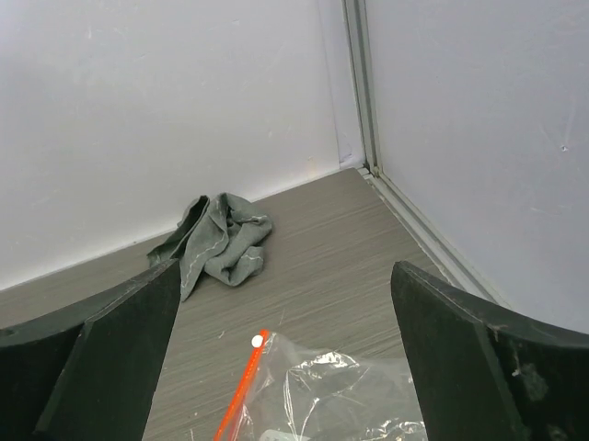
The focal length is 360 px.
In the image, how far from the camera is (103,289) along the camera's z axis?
67.3 centimetres

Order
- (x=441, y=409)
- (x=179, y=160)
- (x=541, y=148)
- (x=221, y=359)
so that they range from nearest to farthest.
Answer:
(x=441, y=409)
(x=541, y=148)
(x=221, y=359)
(x=179, y=160)

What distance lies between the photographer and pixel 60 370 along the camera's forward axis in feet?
0.24

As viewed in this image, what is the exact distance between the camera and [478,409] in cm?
8.1

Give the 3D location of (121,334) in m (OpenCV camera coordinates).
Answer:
(-0.045, 0.030, 0.097)

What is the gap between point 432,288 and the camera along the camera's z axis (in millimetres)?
109

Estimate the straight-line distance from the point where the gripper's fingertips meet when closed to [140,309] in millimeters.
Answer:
59

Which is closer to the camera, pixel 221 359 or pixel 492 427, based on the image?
pixel 492 427

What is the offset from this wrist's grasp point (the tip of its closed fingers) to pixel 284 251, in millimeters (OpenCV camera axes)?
(-6, 28, 479)

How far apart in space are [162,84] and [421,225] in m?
0.51

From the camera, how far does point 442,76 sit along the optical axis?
0.46 meters

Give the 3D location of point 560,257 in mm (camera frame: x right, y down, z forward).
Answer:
(274, 34, 363)

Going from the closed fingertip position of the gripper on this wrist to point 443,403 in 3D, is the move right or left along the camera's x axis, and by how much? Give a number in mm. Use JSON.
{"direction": "right", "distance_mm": 45}

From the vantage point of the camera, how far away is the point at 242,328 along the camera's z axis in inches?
20.69

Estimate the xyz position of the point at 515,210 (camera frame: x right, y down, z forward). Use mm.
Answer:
(255, -16, 404)

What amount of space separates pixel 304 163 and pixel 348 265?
29.9cm

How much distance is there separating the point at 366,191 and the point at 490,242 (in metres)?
0.27

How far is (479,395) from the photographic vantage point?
8.0cm

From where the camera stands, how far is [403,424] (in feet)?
1.24

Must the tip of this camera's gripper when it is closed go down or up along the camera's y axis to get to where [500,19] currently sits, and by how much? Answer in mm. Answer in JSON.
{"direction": "up", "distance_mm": 211}

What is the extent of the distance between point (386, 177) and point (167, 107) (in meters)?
0.44

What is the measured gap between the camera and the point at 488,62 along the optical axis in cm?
37.0

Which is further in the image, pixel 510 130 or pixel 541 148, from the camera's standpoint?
pixel 510 130

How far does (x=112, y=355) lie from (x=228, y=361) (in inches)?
16.81

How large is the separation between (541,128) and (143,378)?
1.259 feet

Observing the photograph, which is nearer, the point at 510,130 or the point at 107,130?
the point at 510,130

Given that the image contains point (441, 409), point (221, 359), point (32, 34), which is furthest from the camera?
point (32, 34)
